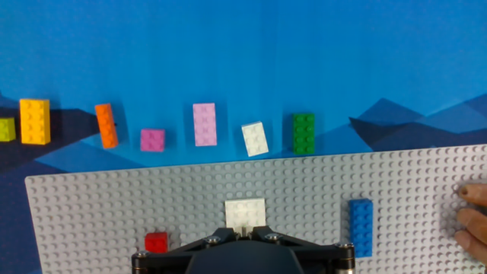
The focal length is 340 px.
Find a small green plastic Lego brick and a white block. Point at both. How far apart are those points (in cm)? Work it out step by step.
Small green plastic Lego brick: at (303, 120), depth ≈ 26.5 cm
White block: at (253, 129), depth ≈ 26.4 cm
Gap in the image plane ≈ 3.9 cm
Depth gap = 26.5 - 26.4 = 0.1 cm
Distance = √(gap in the image plane² + depth gap²) = √(3.9² + 0.1²) = 3.9 cm
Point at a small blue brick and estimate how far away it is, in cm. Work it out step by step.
Position in the image: (361, 205)
Edges: (361, 199), (361, 256)
Span in pixels = 256 - 199 = 57 px
Actual span ≈ 5.0 cm
Depth = focal length × actual span / span in pixels = 340 × 5.0 / 57 = 29.8 cm
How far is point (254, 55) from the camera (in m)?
0.261
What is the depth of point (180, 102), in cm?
26.5
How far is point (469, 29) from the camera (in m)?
0.267
